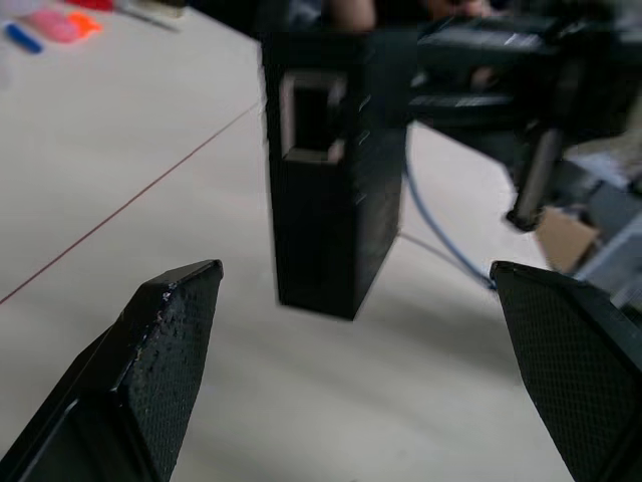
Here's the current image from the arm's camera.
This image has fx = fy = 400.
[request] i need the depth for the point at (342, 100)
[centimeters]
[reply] approximately 8.4 centimeters
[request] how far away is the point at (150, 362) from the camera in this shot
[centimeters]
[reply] approximately 6.3 centimeters
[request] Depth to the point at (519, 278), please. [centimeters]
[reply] approximately 8.7 centimeters
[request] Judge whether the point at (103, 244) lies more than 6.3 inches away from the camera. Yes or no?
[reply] yes
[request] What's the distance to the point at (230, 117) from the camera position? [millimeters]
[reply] approximately 420 millimeters
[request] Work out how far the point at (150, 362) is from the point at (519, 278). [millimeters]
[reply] approximately 76 millimeters
